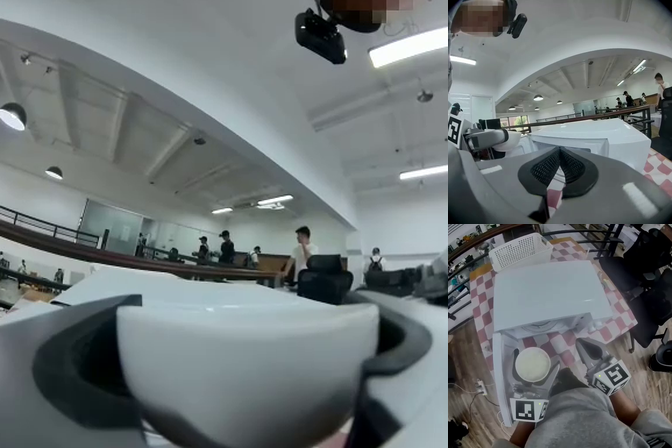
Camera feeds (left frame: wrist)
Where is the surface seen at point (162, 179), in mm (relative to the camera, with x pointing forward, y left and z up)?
(5952, 2190, 1531)

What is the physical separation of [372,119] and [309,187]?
183.1 centimetres

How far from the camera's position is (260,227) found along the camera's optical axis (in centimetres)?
589.4

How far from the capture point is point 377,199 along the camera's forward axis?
148.10 inches

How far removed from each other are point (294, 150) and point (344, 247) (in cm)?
359.5

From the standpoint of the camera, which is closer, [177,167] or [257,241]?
[177,167]

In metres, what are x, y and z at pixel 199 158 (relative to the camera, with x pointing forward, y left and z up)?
(4.433, 0.664, 1.742)

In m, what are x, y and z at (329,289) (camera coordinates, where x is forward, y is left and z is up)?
(1.276, -0.865, -0.559)

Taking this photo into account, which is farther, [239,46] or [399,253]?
[399,253]

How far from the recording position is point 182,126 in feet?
10.91

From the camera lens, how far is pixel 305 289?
143.6 centimetres

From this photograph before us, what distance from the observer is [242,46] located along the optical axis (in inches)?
62.29

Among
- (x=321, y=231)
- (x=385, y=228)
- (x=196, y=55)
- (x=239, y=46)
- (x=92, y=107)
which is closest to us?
(x=196, y=55)

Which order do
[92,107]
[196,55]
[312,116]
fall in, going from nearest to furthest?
[196,55]
[312,116]
[92,107]

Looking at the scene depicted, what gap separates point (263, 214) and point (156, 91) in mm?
5265

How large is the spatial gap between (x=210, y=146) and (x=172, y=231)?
3.35 m

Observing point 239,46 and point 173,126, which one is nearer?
point 239,46

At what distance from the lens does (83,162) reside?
471.0 centimetres

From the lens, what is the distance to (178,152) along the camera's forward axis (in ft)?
14.18

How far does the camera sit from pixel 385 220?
3.55 metres

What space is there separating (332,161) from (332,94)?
134.0 cm

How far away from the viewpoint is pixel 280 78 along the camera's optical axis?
199.7 cm

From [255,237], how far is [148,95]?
5285mm
